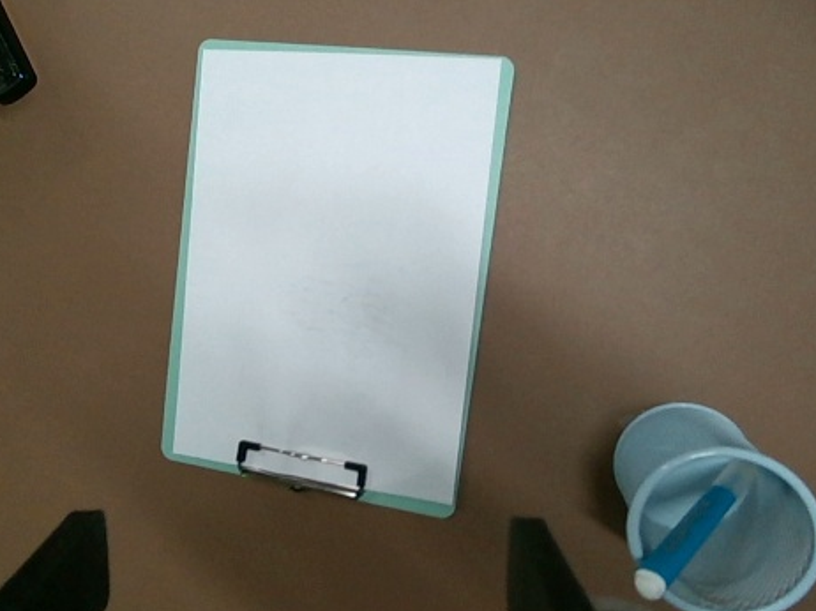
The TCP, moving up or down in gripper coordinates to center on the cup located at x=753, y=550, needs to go 4.3in down.
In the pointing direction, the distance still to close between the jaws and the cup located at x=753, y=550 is 7.6in.
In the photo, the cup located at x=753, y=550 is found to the right of the gripper.
